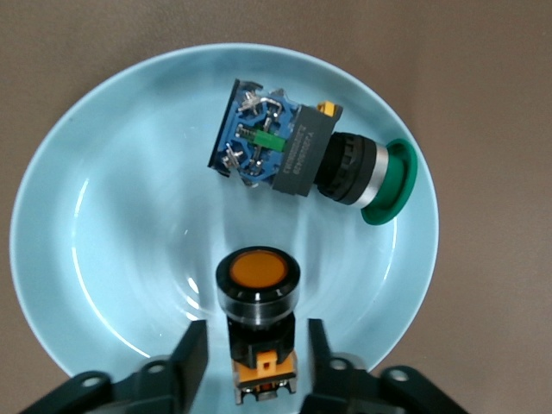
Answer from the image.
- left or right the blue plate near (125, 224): left
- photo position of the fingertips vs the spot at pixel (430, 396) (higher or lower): higher
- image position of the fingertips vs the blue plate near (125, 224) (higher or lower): lower
